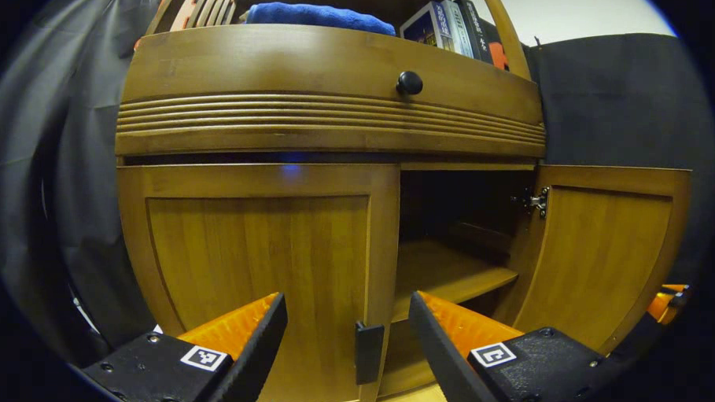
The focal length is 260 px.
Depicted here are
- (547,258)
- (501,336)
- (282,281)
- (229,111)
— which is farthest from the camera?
(547,258)

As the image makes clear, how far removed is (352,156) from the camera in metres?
0.22

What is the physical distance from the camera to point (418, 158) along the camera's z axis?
0.24 meters

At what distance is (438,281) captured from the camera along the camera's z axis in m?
0.38

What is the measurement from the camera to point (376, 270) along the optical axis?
0.25 m

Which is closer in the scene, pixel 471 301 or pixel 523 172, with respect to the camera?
pixel 523 172

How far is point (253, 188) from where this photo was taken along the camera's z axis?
192 millimetres

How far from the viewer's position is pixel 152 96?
0.464ft

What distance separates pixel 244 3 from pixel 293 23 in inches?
19.92

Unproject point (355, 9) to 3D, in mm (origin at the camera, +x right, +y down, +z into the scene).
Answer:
(3, -594, 504)

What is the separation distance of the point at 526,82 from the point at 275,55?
1.154 feet

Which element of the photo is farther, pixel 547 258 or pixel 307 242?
pixel 547 258

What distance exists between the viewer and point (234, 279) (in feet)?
0.66

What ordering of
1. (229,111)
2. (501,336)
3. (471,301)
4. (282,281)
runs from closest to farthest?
(501,336), (229,111), (282,281), (471,301)

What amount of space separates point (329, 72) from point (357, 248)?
0.614 feet

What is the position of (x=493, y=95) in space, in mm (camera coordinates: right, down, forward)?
(172, -144, 255)

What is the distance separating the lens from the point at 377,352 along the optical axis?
25.5cm

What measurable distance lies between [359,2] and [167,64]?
596 millimetres

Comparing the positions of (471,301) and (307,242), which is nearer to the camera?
(307,242)

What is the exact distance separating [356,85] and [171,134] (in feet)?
0.55

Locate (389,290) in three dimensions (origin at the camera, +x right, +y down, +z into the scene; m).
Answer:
(0.036, 0.112, 0.259)

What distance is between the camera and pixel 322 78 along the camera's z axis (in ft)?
0.63

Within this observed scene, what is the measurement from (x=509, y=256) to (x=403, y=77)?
15.07 inches
